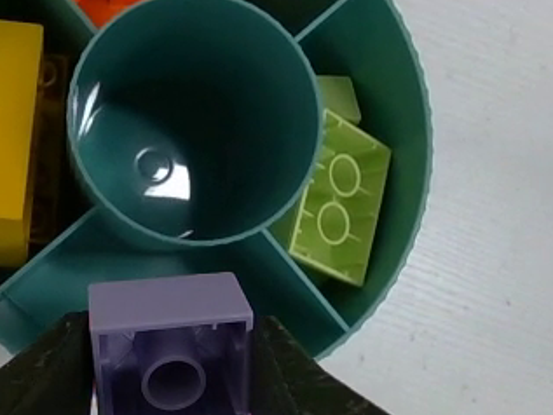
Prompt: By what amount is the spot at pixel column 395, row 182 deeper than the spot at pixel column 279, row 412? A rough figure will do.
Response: about 129 mm

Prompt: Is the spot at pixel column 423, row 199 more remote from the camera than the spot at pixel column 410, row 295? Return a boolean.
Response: false

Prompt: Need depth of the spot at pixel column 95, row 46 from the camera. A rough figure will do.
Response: about 159 mm

